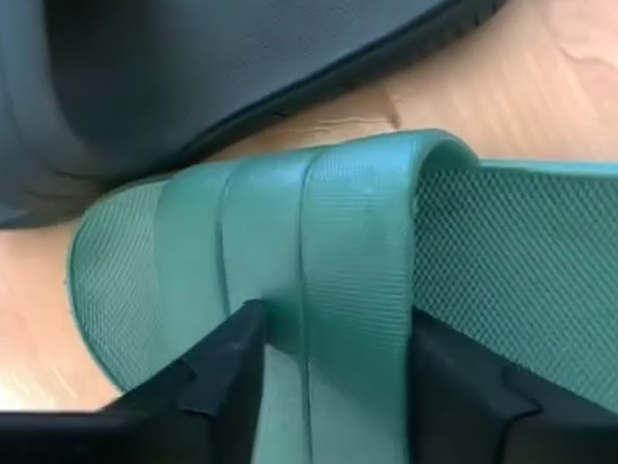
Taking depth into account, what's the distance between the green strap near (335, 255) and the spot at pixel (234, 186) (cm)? 3.4 cm
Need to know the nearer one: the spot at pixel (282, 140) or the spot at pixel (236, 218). the spot at pixel (236, 218)
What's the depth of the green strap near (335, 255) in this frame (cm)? 9.3 cm
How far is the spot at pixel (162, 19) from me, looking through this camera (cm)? 15.2 cm
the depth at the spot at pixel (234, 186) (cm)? 11.3 cm
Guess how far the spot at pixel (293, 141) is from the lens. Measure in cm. 16.7 cm
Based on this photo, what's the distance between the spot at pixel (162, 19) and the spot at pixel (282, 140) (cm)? 5.6 cm
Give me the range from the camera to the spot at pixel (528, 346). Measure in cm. 11.2 cm
